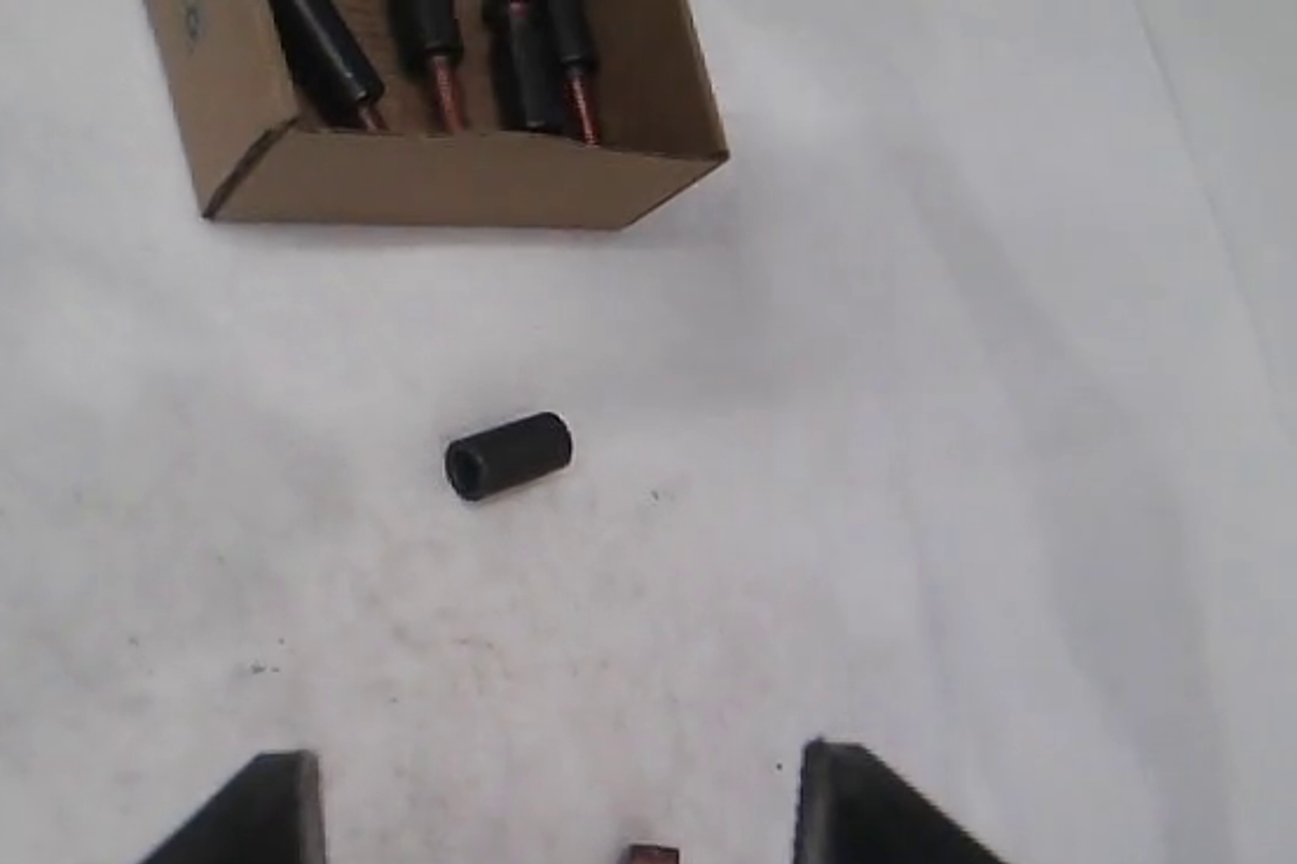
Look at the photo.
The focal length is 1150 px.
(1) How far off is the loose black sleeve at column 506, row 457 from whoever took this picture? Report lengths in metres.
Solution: It's 0.309 metres away.
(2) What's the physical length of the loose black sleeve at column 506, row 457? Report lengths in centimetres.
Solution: 3.7 centimetres.
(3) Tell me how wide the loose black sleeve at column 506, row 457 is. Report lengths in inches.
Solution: It's about 0.6 inches across.
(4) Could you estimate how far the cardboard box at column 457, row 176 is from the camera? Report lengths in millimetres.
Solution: Close to 300 millimetres.
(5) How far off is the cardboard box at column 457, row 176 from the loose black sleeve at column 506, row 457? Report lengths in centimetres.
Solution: I'd say 7.4 centimetres.
